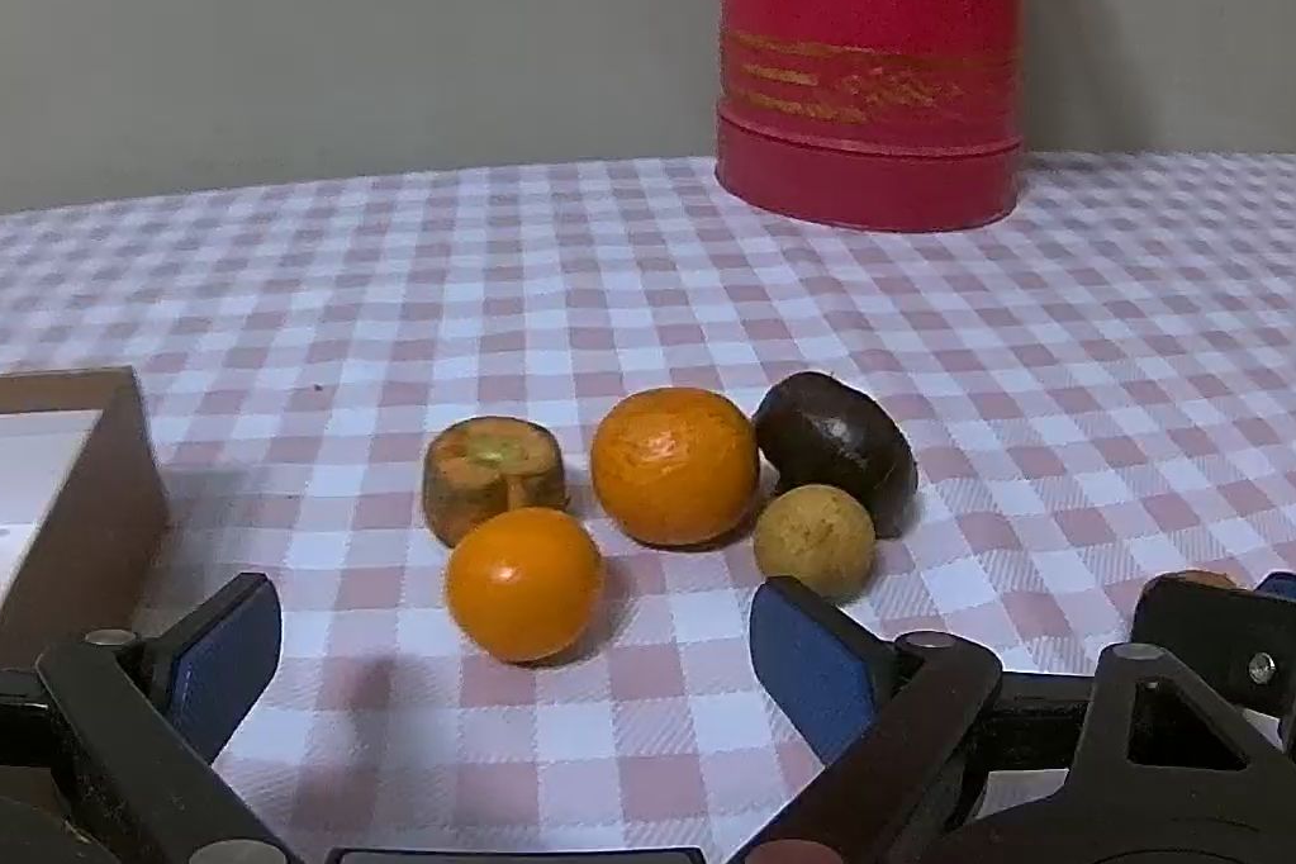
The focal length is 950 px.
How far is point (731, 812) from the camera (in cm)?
14.8
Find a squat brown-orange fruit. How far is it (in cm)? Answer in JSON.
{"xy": [494, 479], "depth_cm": 20.8}
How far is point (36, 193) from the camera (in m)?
0.525
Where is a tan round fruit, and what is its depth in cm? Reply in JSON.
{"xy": [815, 542], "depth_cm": 17.9}
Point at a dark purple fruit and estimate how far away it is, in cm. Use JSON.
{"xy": [838, 466], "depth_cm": 19.5}
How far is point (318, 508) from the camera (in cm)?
23.5
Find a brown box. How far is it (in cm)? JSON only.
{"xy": [80, 540], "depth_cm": 17.4}
